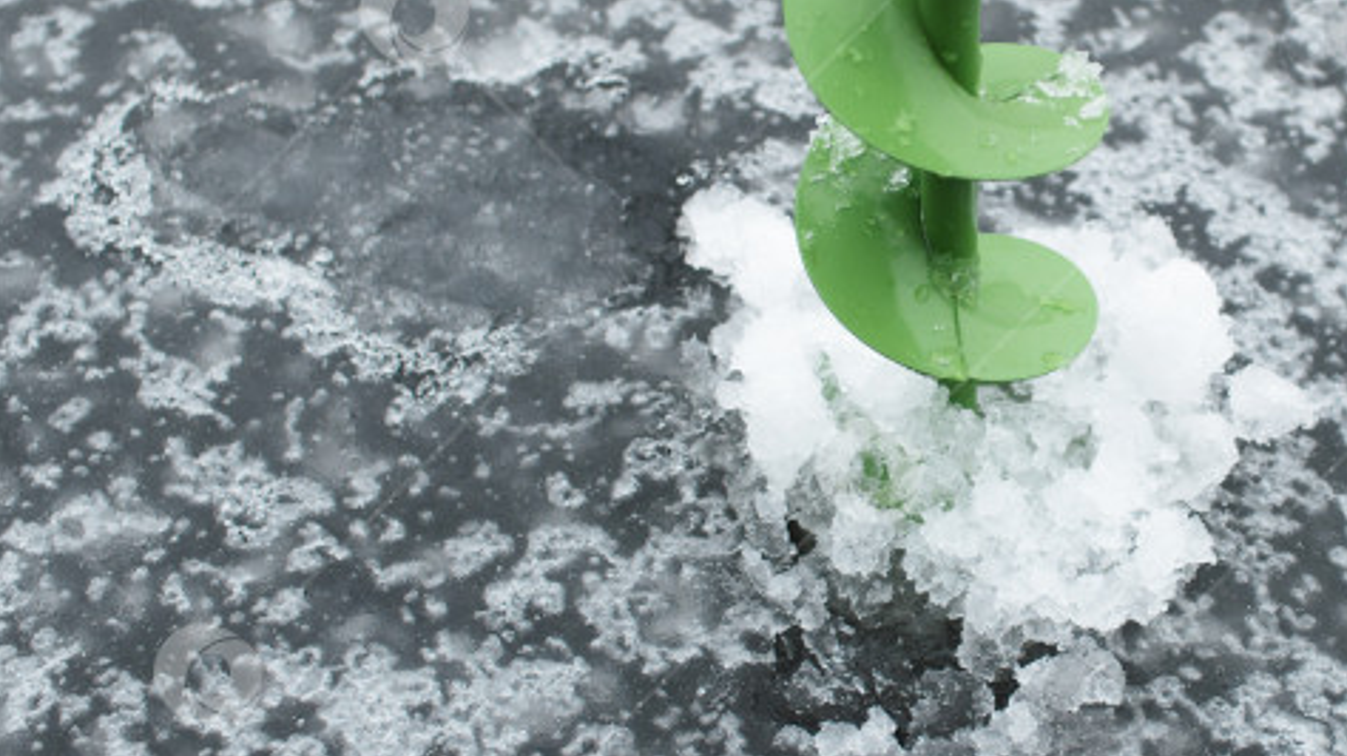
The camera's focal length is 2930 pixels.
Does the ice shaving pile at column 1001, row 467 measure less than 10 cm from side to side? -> nope
